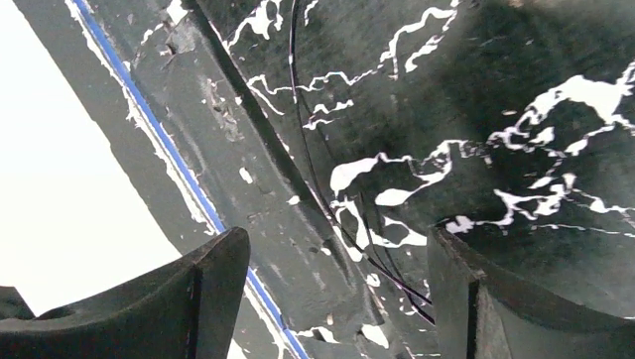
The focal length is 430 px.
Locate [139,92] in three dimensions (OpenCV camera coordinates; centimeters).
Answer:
(-8.9, -4.4, 22.6)

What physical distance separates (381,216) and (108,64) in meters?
0.165

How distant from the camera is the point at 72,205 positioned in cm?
34.7

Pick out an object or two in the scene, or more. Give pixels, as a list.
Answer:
- thin dark cable [302,131]

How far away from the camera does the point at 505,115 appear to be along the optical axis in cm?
11.7

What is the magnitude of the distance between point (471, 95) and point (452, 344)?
6.9cm

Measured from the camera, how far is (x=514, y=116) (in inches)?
4.56

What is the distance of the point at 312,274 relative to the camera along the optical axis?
0.672ft

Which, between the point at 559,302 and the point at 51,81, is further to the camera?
the point at 51,81

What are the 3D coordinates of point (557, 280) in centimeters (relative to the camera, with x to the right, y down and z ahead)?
(7.5, 3.2, 12.8)

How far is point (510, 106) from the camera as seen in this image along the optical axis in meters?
0.116

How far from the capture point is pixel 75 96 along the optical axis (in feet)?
0.877

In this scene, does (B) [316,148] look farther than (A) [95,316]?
Yes

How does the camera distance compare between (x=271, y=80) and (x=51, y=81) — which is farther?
(x=51, y=81)

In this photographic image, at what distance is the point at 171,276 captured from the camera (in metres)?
0.099

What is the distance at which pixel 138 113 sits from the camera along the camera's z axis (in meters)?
0.233

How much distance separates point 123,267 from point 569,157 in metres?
0.321
